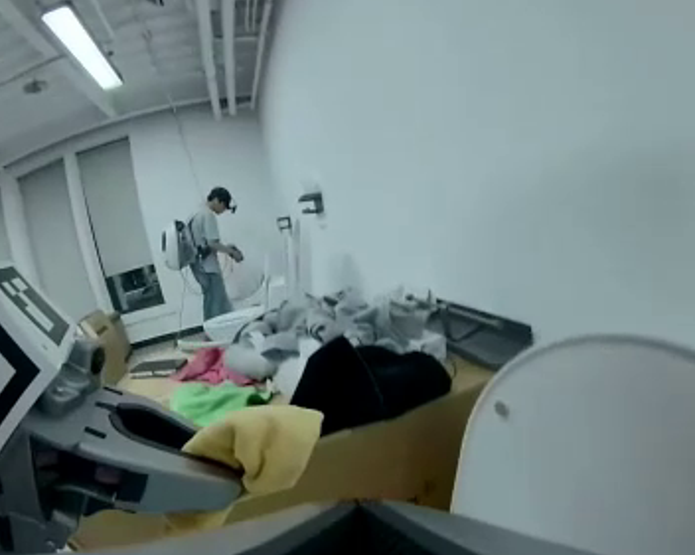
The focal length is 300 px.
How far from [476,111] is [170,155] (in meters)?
3.326

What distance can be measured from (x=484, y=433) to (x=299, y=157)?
1817 mm

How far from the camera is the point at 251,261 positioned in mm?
3177

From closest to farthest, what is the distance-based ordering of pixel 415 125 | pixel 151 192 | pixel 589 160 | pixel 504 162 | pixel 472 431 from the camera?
pixel 472 431
pixel 589 160
pixel 504 162
pixel 415 125
pixel 151 192

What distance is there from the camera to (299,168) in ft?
6.104

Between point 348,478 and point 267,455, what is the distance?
29.0 centimetres

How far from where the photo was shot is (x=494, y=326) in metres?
0.522

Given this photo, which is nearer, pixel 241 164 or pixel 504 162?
pixel 504 162

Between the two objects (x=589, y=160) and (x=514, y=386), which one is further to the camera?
(x=589, y=160)

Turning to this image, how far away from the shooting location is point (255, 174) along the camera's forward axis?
3139mm

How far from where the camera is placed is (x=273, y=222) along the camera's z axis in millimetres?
3205

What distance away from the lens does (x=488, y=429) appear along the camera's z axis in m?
0.260

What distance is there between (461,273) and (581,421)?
487 millimetres

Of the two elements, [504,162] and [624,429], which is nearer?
[624,429]

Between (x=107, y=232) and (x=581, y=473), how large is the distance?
3885 mm

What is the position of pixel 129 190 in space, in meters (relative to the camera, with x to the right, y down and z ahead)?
(-2.269, -1.022, 2.853)

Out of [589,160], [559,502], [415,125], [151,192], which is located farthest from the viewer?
[151,192]

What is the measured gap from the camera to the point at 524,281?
47.6cm

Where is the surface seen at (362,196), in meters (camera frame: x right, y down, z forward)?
(0.050, -0.285, 1.069)

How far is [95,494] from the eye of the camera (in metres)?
0.101

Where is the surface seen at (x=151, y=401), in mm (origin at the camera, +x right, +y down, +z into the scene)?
(-148, 84, 186)

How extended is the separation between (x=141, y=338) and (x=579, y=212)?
3.755m

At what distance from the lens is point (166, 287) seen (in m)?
2.999
